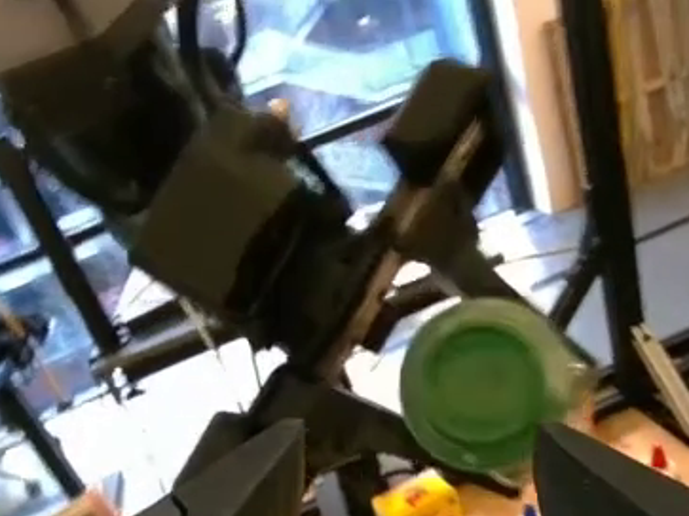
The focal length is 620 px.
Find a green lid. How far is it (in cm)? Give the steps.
Position in the image: (492, 370)
Opposite edges: (424, 448), (542, 317)
Span in the image = √((542 - 424)² + (448 - 317)²) = 176 px
Physical span ≈ 4.6 cm
Distance = focal length · physical span / span in the image = 620 · 4.6 / 176 = 16.2 cm
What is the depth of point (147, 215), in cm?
17.6
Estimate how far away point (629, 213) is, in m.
0.67
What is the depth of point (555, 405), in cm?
15.3
